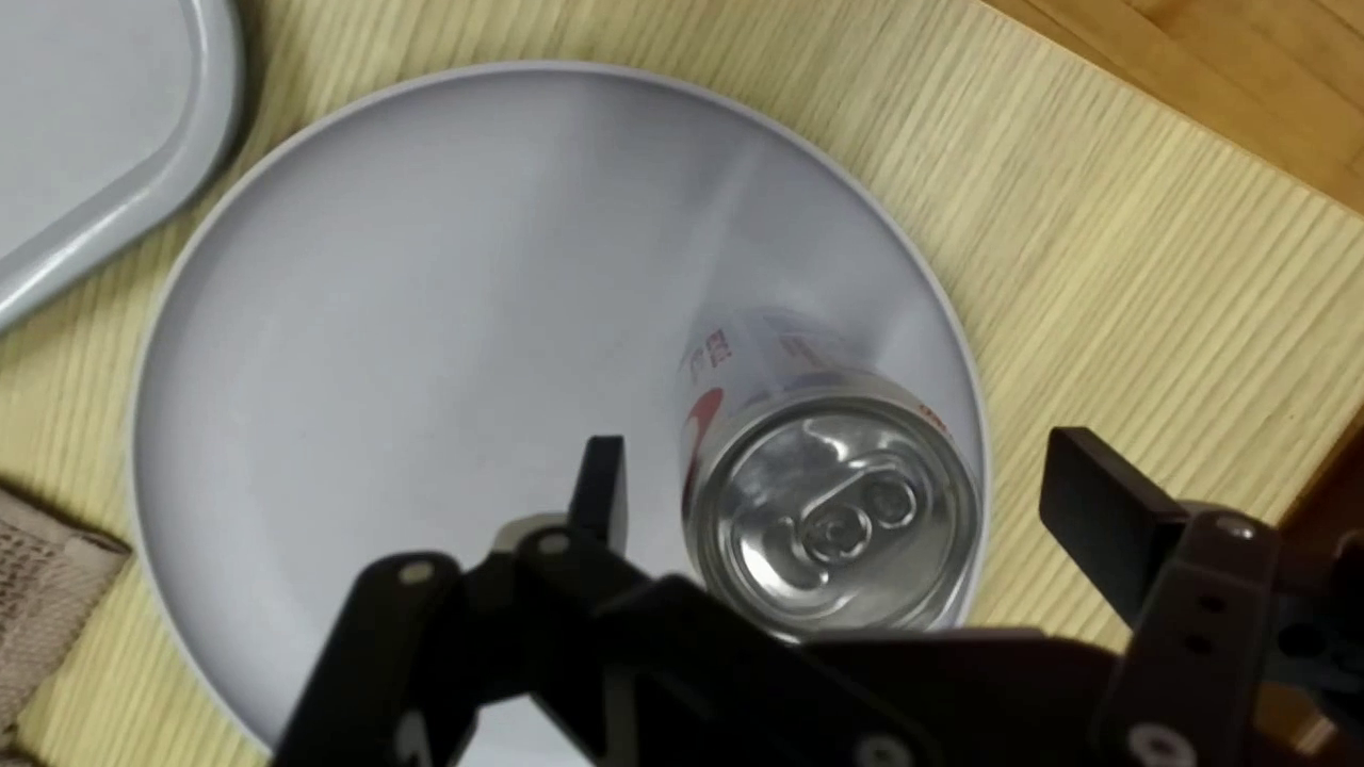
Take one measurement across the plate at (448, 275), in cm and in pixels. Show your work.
True size ≈ 24.2 cm
Edge pixels: (132, 489), (881, 211)
Size in the image = √((881 − 132)² + (489 − 211)²) = 799 px
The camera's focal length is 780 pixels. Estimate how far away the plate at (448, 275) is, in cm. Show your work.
Distance = focal length × true size ÷ size in the image = 780 × 24.2 ÷ 799 = 23.6 cm
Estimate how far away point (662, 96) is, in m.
0.219
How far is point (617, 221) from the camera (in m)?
0.234
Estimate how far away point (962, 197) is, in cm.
23.8
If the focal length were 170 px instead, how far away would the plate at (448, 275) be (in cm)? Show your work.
Distance = focal length × true size ÷ size in the image = 170 × 24.2 ÷ 799 = 5.1 cm
